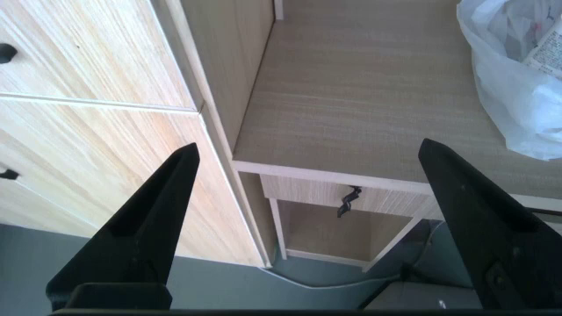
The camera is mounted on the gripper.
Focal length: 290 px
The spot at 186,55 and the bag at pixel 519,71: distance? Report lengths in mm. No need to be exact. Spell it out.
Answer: Three hundred seventy-seven millimetres.
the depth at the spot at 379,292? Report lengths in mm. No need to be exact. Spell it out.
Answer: Nine hundred thirty-one millimetres.
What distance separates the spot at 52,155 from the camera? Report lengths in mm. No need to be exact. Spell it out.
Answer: Four hundred twenty-three millimetres.
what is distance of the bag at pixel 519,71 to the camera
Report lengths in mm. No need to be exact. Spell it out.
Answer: Three hundred thirty-nine millimetres.
